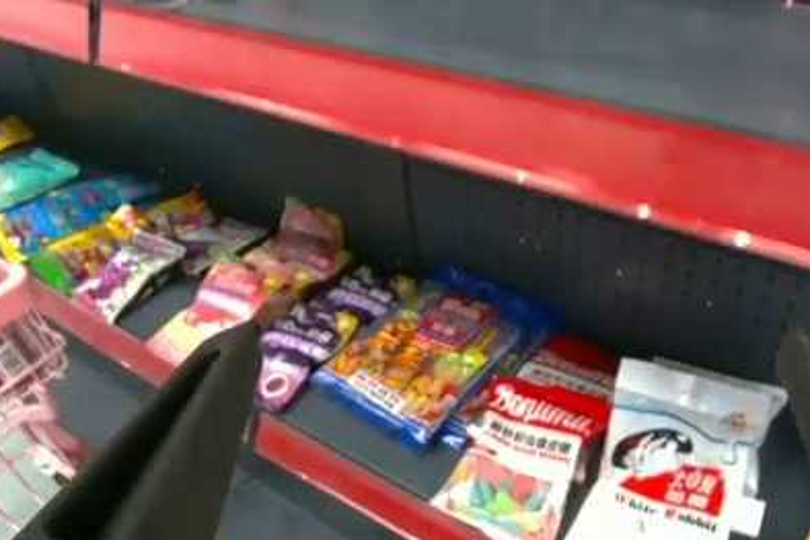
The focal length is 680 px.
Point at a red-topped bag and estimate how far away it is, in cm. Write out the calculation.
Pixel: (537, 432)
Endpoints: (490, 536), (549, 387)
Span in pixels = sqrt((549 - 490)^2 + (536 - 387)^2) = 160 px
Real span: about 16.3 cm
Distance from the camera = focal length * real span / span in pixels = 680 * 16.3 / 160 = 69.3 cm
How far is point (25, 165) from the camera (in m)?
1.135
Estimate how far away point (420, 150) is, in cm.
34.0
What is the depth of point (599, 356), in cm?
77.4
